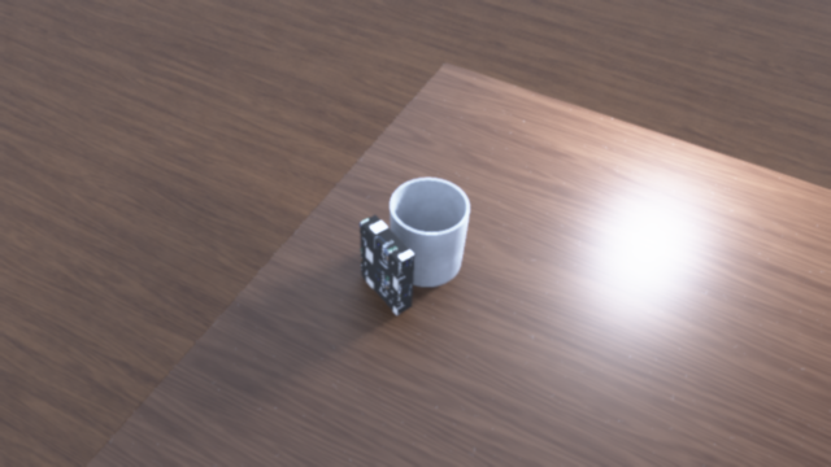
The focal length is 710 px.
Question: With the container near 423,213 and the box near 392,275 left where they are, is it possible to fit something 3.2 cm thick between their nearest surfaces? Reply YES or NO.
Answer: NO.

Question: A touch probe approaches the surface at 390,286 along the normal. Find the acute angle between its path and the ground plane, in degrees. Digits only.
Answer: 0

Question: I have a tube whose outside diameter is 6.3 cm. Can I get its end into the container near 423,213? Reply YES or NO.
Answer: YES.

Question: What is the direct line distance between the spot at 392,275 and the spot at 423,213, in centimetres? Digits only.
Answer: 16.5

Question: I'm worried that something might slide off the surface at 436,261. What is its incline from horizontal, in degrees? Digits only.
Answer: 89

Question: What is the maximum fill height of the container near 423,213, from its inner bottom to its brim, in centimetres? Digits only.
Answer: 11.4

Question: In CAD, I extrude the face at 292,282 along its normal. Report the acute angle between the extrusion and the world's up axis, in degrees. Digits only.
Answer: 0

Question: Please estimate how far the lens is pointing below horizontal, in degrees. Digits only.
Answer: 48

